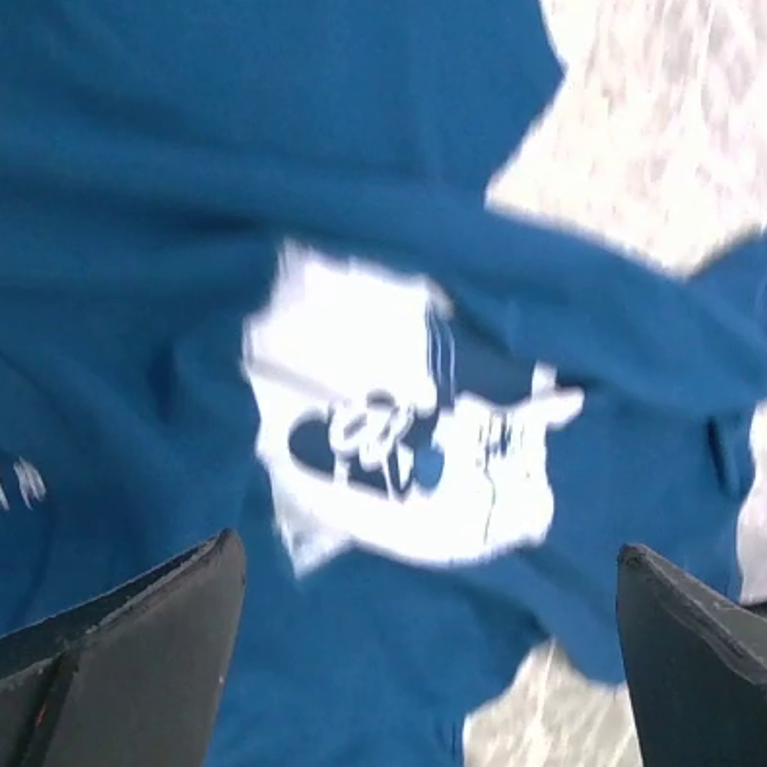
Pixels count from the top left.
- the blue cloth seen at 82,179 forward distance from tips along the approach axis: 0.131 meters
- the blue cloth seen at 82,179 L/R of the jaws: Left
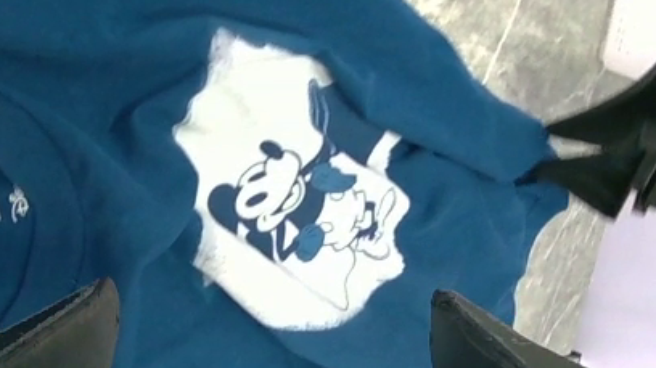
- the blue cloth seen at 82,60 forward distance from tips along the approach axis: 0.130 meters
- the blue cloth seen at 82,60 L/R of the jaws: Left
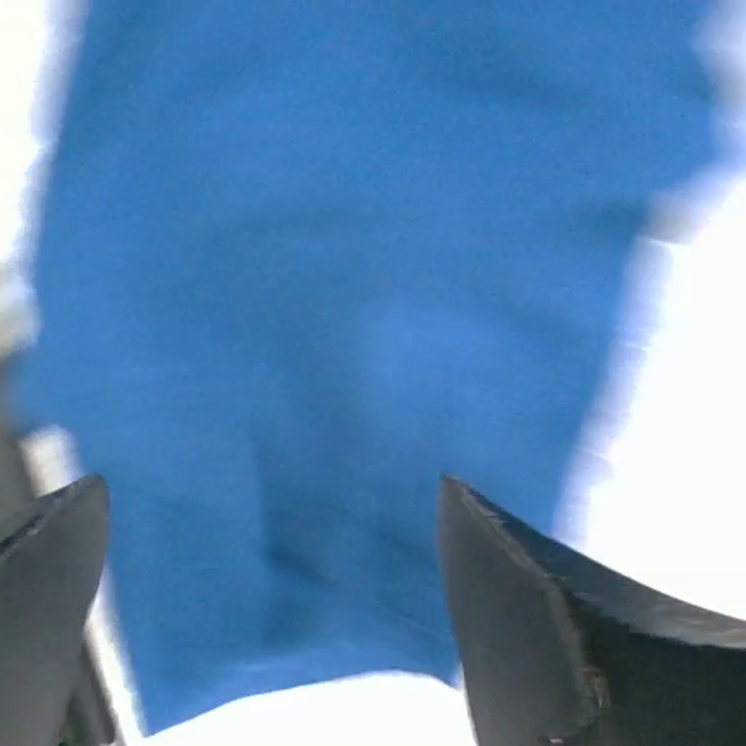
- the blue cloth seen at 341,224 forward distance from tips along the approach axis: 0.099 meters
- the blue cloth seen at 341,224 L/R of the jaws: Right
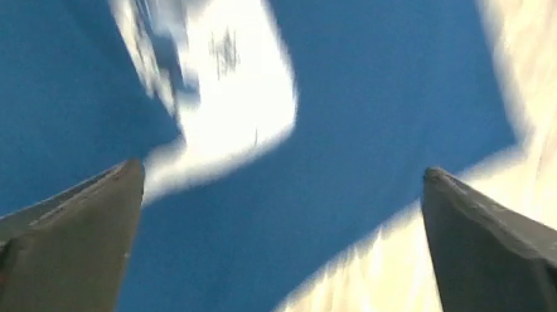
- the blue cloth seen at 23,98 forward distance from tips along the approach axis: 0.101 meters
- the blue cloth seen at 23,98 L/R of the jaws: Left
